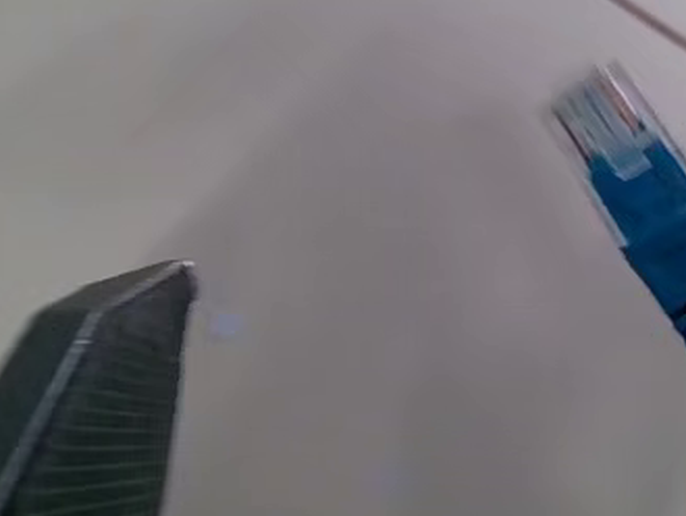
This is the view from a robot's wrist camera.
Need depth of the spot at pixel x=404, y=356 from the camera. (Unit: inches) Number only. 4.9
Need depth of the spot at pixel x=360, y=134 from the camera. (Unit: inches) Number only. 5.7
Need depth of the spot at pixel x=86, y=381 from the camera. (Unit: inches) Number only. 2.8
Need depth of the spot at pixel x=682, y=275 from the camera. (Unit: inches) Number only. 3.7
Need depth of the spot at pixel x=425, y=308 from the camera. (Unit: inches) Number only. 5.0
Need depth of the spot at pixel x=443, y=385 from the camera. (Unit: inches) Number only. 4.8
